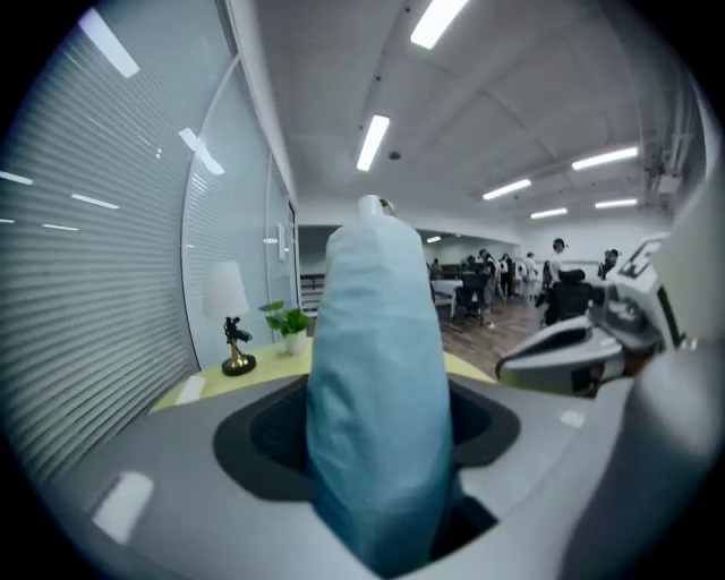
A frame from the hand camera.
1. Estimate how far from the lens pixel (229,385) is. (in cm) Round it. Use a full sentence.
Seen from the camera, pixel (229,385) lies at a depth of 41 cm.
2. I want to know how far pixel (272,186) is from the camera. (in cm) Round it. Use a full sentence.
The distance from the camera to pixel (272,186) is 161 cm.
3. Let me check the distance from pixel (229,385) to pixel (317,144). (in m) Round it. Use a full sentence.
The distance from pixel (229,385) to pixel (317,144) is 3.80 m.
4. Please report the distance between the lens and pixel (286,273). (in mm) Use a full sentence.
Seen from the camera, pixel (286,273) lies at a depth of 2403 mm.
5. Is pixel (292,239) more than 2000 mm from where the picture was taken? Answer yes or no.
Yes
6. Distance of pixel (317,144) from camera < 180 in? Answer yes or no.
Yes
